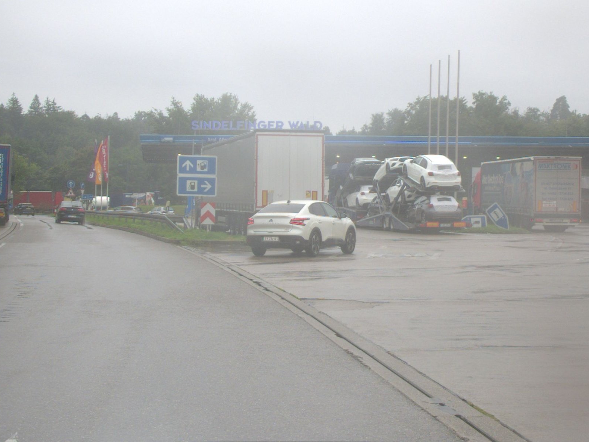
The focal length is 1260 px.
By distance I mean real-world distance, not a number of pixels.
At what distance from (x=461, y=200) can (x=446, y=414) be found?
4937 cm

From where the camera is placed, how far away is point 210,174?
47758mm

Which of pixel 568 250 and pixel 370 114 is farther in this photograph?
pixel 568 250

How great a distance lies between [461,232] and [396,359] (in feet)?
152

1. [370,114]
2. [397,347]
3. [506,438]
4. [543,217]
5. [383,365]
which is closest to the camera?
[506,438]

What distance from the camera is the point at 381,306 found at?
18.5 m

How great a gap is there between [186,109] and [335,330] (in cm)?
3331

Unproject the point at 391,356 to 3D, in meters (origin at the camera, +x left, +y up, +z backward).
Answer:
(-0.97, -1.35, -12.63)

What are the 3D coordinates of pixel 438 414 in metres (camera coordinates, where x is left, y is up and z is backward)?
(-1.04, -1.40, -9.17)

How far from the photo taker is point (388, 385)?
1053 cm

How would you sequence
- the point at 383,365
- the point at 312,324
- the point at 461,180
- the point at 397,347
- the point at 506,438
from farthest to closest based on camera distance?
the point at 461,180, the point at 312,324, the point at 397,347, the point at 383,365, the point at 506,438

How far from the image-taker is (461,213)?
57932 millimetres

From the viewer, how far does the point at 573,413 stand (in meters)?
9.28

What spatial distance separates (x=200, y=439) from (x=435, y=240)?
1991 inches

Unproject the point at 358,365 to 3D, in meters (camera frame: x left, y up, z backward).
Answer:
(-0.60, -1.35, -11.93)

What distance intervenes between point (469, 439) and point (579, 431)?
32.7 inches

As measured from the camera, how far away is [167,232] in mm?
47394

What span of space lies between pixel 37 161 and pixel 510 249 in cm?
2396

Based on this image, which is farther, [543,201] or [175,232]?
[543,201]

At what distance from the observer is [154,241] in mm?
47519

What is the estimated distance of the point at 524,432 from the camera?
27.8 ft

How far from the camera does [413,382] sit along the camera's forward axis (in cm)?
1084

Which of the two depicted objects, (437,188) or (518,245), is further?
(518,245)
